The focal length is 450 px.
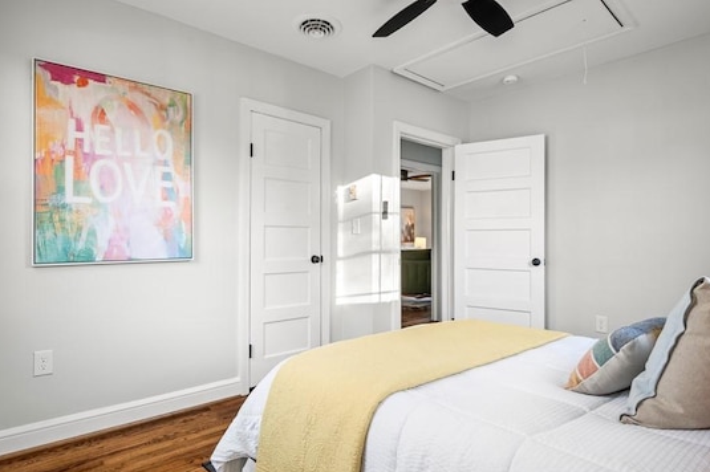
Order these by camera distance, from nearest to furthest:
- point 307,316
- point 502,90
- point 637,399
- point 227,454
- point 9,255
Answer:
point 637,399, point 227,454, point 9,255, point 307,316, point 502,90

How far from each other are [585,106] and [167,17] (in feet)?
10.4

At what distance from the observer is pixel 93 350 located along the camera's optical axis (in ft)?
8.07

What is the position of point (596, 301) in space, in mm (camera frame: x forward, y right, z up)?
(3562, 1894, -519)

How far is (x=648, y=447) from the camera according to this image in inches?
39.0

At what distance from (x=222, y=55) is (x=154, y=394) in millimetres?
2255

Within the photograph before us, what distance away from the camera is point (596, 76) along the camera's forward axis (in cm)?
363

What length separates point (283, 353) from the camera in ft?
10.9

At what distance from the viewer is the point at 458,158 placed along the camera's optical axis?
423 cm

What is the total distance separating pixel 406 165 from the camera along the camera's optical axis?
205 inches

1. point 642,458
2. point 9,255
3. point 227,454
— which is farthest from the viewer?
point 9,255

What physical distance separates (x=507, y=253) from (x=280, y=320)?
203 cm

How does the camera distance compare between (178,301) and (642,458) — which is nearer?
(642,458)

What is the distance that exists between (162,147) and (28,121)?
67 centimetres

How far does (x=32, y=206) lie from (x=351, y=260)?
2.13 metres

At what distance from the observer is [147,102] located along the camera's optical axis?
2.69m

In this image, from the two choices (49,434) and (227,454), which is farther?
(49,434)

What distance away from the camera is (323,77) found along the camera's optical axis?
3.67 m

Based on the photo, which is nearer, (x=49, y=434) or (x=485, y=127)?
(x=49, y=434)

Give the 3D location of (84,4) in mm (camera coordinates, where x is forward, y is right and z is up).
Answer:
(2504, -1508, 1287)

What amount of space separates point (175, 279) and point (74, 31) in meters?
1.49

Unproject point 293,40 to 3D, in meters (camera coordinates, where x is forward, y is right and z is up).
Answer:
(3.13, -0.42, 1.35)

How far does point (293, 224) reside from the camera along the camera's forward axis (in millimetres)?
3402
